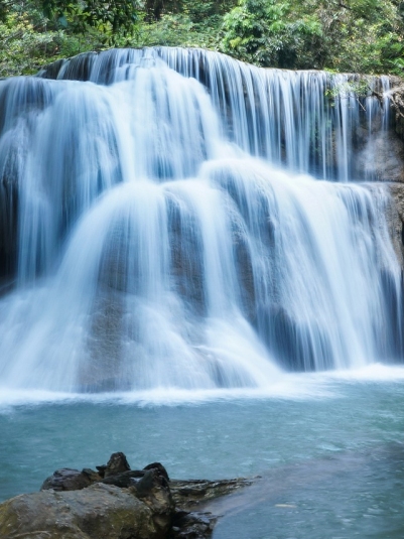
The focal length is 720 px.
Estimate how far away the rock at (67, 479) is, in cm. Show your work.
Edges: (45, 479), (100, 479)
Actual span ≈ 30.1 cm
Apparent span = 100 − 45 = 55 px
Depth = focal length × actual span / apparent span = 720 × 30.1 / 55 = 394.0 cm
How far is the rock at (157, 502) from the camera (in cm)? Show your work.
Edges: (157, 465), (163, 537)
Actual span ≈ 36.3 cm
Apparent span = √((163 − 157)² + (537 − 465)²) = 72 px
Depth = focal length × actual span / apparent span = 720 × 36.3 / 72 = 363.0 cm
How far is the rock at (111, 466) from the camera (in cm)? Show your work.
Edges: (96, 469), (126, 459)
Actual span ≈ 18.2 cm
Apparent span = √((126 − 96)² + (469 − 459)²) = 32 px
Depth = focal length × actual span / apparent span = 720 × 18.2 / 32 = 409.5 cm
